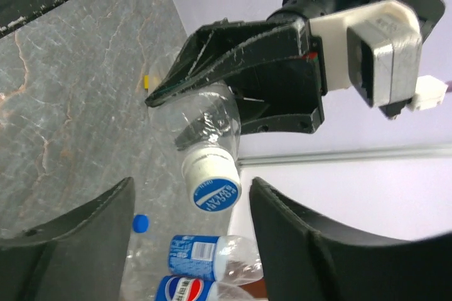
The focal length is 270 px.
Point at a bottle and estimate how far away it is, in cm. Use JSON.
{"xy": [213, 258], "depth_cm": 38.2}
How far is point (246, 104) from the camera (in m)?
0.244
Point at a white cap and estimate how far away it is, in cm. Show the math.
Position in the image: (210, 172)
Endpoints: (203, 147), (220, 211)
Apparent span = sqrt((220 - 203)^2 + (211 - 147)^2) = 66 px
Actual span: about 3.7 cm
Distance from the camera = focal length * actual span / apparent span = 270 * 3.7 / 66 = 15.1 cm
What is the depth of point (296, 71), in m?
0.201
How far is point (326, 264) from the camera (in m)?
0.066
